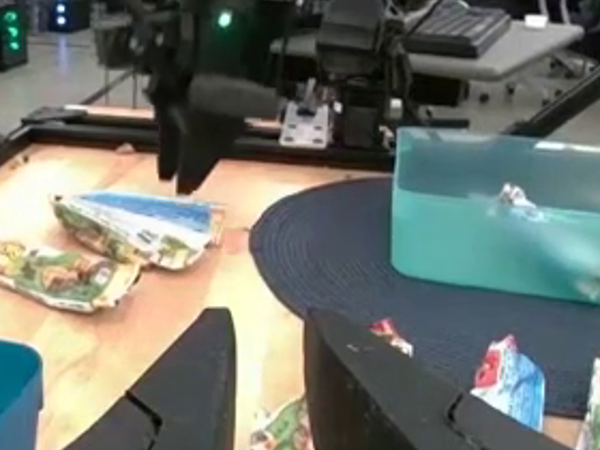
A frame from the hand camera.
> Which is the closer of the two, the spot at <333, 198> or the spot at <395, 243>?
Options: the spot at <333, 198> | the spot at <395, 243>
the spot at <395, 243>
> Along the viewing direction, how far away is the spot at <5, 438>?
Options: 241 mm | 425 mm | 1319 mm | 749 mm
241 mm
> If you measured straight from the spot at <187, 316> to the spot at <380, 421> with a ruler, what would you get?
Options: 375 mm | 214 mm
375 mm
> Say the depth of the spot at <187, 316>.
Options: 439 mm | 935 mm | 1990 mm | 4235 mm
439 mm
> Determine whether the spot at <380, 421> is located at a distance greater than 50 mm from the camera.
Options: Yes | No
Yes
> How far is the spot at <333, 198> away from the spot at <249, 397>?
Options: 199 mm | 297 mm
297 mm
